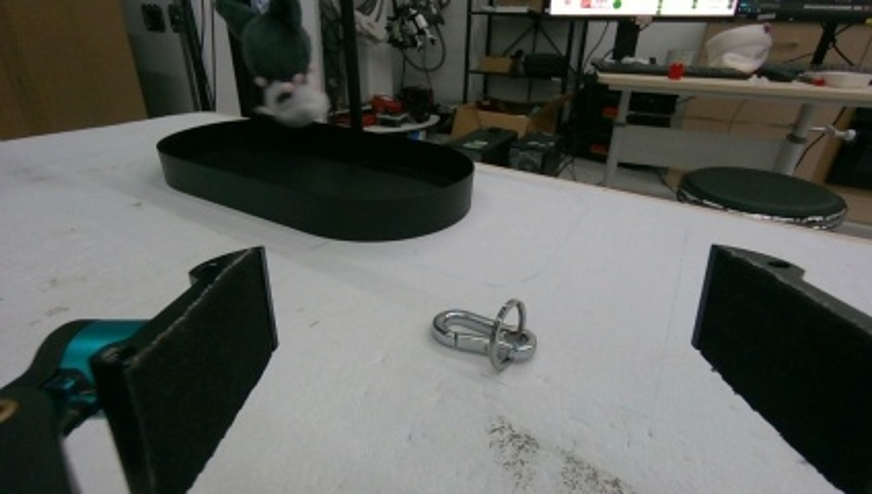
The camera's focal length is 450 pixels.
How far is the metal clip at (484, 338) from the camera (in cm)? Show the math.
Physical size ≈ 3.7 cm
Endpoints: (445, 345), (526, 331)
Apparent size = √((526 - 445)² + (345 - 331)²) = 82 px
Distance from the camera = focal length × physical size / apparent size = 450 × 3.7 / 82 = 20.3 cm
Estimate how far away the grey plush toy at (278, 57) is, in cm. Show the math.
Physical size ≈ 6.0 cm
Endpoints: (246, 67), (309, 48)
Apparent size = √((309 - 246)² + (67 - 48)²) = 66 px
Distance from the camera = focal length × physical size / apparent size = 450 × 6.0 / 66 = 40.9 cm
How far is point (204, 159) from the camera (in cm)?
43.7
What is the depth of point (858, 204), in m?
1.960
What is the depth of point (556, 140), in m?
1.874
